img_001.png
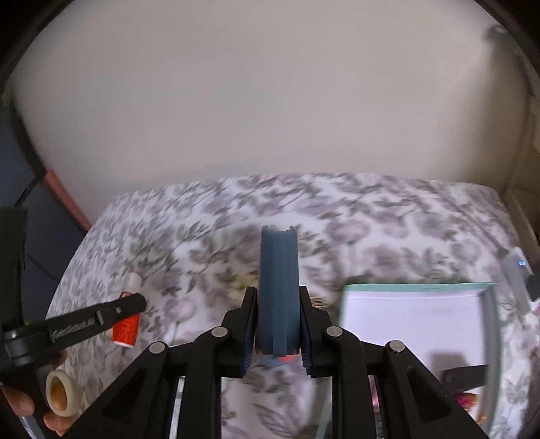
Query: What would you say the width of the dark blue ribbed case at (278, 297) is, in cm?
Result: about 1.9cm
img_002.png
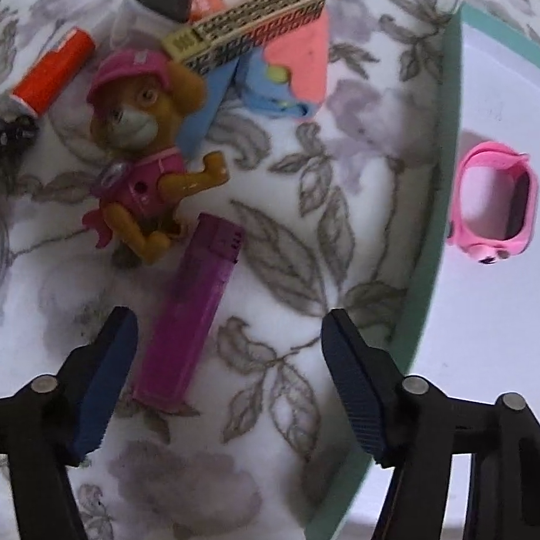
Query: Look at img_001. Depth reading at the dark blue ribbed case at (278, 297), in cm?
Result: about 8.8cm
